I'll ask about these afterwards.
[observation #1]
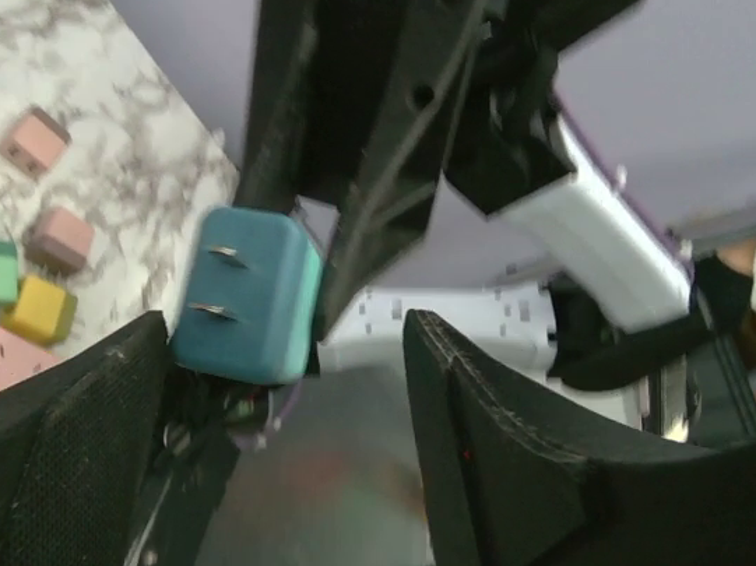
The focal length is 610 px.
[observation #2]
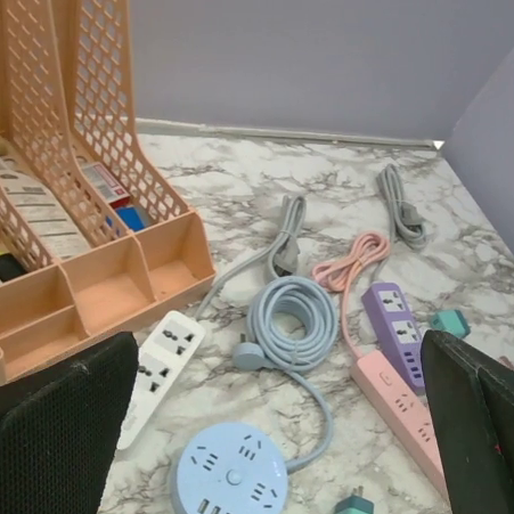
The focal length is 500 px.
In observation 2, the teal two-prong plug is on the right.
